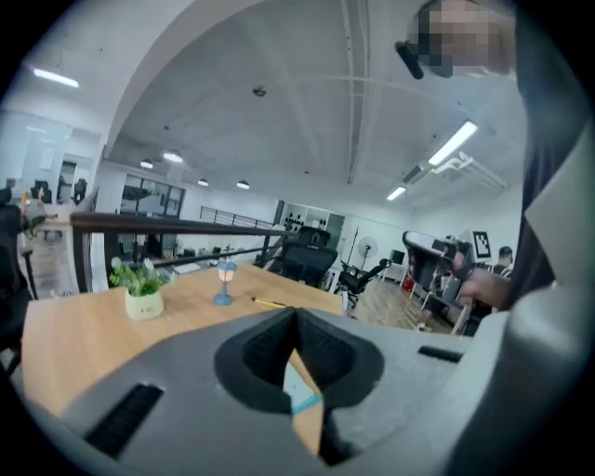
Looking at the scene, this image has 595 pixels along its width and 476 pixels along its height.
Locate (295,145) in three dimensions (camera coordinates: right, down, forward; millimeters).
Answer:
(-26, -2587, 3521)

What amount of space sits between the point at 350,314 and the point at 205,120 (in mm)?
5193

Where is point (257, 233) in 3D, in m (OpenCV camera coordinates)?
(-0.383, -0.036, 1.347)

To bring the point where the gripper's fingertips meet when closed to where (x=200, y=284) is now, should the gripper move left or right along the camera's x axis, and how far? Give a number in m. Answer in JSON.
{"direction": "left", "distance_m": 0.451}

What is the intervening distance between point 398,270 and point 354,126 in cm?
481.0

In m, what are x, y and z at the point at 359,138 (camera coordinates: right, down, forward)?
(1.348, -2.127, 2.475)

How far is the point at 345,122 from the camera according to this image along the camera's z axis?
226.9cm

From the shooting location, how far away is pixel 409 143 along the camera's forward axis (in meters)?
2.12

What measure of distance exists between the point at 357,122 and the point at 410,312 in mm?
3989

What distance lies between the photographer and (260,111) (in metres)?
2.34

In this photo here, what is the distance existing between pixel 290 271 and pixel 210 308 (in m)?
0.94

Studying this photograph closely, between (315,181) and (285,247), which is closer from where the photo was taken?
(285,247)

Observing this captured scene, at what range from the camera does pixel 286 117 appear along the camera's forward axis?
2481mm

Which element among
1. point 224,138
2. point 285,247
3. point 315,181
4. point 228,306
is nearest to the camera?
point 228,306

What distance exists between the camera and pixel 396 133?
2.02 m

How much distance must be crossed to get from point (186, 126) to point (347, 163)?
477.8cm

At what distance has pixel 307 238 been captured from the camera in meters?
1.21

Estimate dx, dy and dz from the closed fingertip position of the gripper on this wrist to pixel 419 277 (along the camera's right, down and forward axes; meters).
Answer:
(0.244, 0.028, 0.116)

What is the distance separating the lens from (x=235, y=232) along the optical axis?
103.4cm

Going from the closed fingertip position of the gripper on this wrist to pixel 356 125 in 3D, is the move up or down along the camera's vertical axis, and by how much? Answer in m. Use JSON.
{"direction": "up", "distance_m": 2.277}

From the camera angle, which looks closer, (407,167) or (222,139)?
(407,167)

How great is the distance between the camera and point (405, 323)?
6.055 ft

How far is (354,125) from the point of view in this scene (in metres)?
2.22

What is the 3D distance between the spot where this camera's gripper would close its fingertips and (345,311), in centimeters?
235.5

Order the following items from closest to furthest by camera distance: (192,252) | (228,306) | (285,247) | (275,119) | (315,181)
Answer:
(228,306) → (285,247) → (275,119) → (315,181) → (192,252)

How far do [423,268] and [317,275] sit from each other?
1.16 meters
